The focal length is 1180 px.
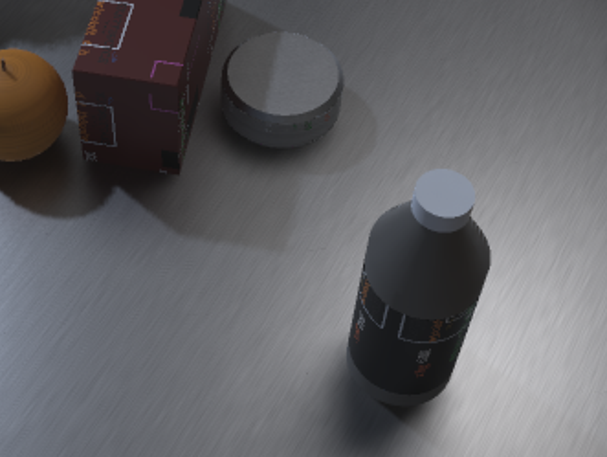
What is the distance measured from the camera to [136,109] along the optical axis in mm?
752

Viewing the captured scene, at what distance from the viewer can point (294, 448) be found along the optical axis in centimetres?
69.9

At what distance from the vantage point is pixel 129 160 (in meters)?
0.798

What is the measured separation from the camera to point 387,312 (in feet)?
2.111

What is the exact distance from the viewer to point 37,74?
2.496ft

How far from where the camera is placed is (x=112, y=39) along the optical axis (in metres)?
0.747

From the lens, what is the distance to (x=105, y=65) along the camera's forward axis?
0.734 metres

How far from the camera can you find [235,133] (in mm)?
828

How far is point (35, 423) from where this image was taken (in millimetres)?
695

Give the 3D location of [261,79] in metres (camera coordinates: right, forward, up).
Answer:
(-0.029, 0.811, 0.102)
